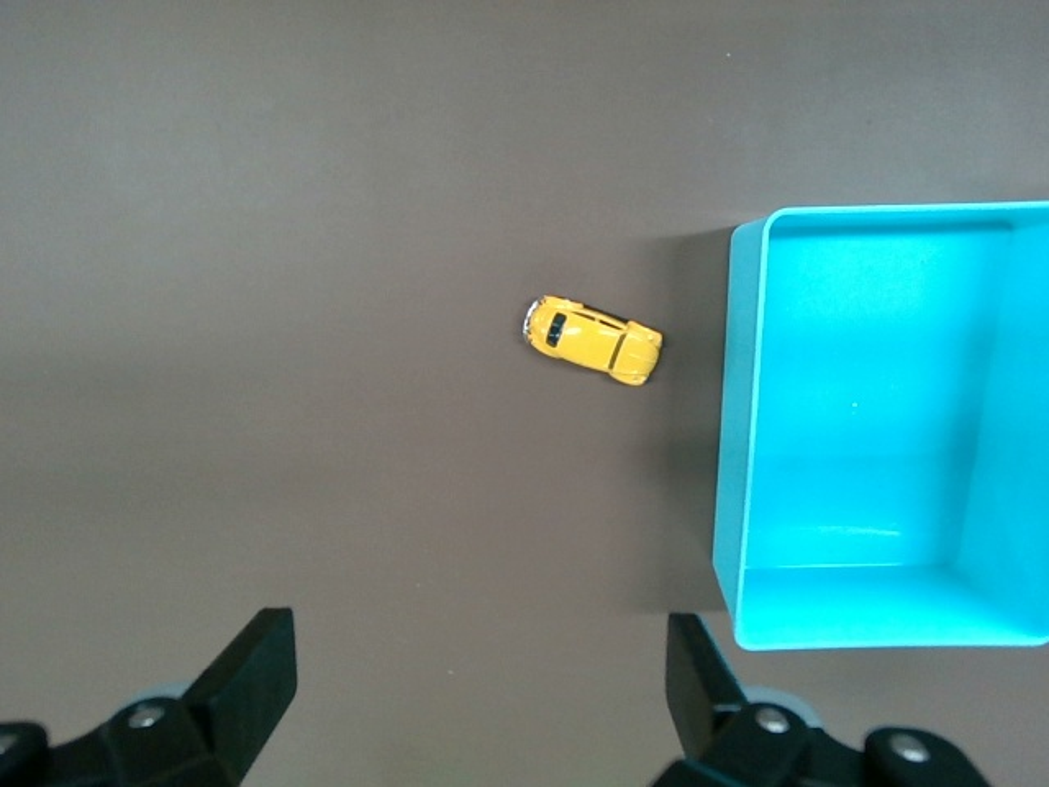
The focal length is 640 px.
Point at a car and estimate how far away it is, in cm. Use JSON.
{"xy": [587, 336], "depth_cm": 48.3}
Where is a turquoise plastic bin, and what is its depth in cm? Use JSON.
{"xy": [882, 520], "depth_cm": 55.4}
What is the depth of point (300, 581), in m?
0.58
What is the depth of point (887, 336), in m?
0.51
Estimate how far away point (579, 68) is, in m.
0.47
